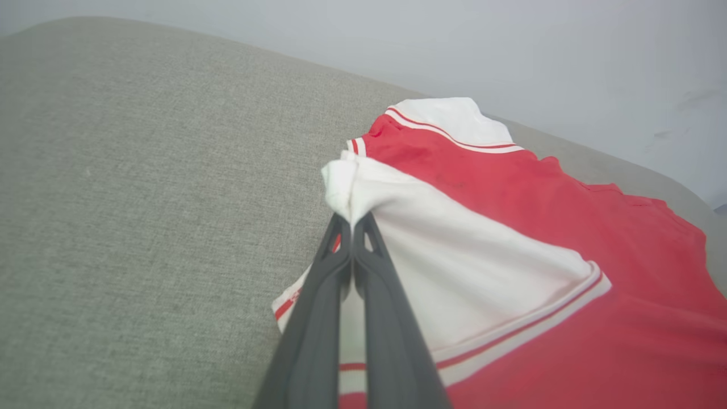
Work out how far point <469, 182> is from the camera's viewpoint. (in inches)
10.1 in
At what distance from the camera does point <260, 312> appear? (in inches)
5.8 in
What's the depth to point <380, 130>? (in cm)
27.0 cm
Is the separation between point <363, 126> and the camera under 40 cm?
yes
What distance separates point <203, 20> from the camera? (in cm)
48.1 cm
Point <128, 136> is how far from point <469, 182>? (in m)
0.276 m
